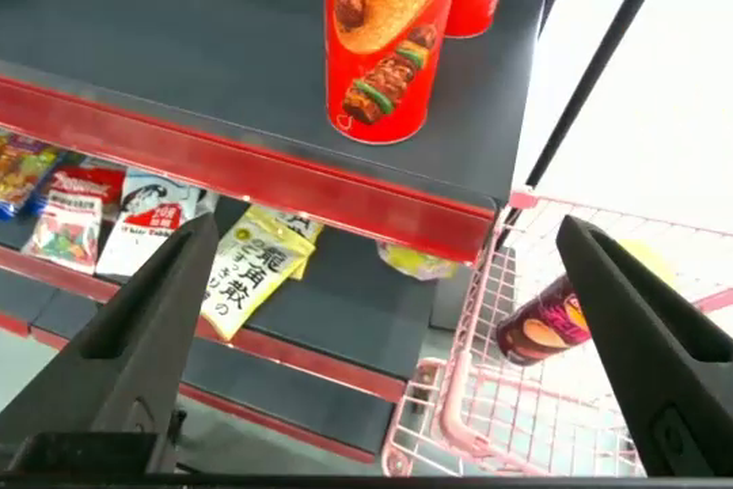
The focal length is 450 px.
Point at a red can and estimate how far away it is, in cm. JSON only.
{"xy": [384, 33], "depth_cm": 21.0}
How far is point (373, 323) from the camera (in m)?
0.655
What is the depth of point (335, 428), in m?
0.945
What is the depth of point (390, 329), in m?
0.652
